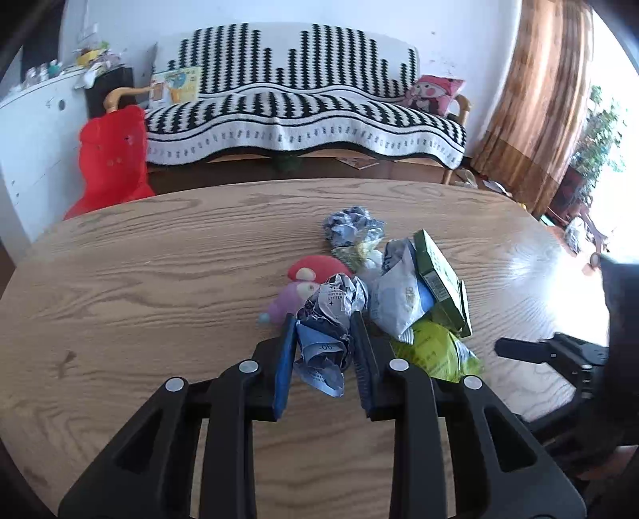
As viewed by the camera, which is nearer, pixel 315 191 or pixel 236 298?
pixel 236 298

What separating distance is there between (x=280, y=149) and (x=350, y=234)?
69.3cm

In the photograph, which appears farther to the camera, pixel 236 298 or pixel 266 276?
pixel 266 276

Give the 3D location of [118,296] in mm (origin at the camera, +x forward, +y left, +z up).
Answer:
(196, 216, -40)

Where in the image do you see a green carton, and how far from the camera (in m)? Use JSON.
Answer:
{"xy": [439, 280], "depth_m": 0.161}

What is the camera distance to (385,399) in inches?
2.57

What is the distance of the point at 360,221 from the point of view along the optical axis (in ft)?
0.89

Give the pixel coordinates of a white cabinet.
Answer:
(36, 132)

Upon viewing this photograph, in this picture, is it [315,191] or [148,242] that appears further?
[315,191]

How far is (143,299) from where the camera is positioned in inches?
7.88

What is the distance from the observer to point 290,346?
0.317ft

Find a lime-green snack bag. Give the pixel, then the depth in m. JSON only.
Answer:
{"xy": [435, 351], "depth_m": 0.145}

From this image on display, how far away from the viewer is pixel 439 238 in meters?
0.31

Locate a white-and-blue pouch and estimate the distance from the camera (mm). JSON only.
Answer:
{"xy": [399, 296], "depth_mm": 158}

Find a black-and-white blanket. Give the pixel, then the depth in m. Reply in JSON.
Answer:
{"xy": [300, 104], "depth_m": 0.785}

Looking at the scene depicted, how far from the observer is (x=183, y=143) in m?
0.72

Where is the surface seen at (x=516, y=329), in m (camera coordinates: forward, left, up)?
(0.213, -0.234, -0.084)

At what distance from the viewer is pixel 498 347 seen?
171 mm

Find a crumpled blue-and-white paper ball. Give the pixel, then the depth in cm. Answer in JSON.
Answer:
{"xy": [328, 319], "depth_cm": 12.4}

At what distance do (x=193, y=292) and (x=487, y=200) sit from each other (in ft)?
1.85

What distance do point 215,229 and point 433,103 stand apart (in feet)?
3.92

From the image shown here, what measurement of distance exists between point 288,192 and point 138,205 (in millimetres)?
249

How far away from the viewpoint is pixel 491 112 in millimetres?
1499
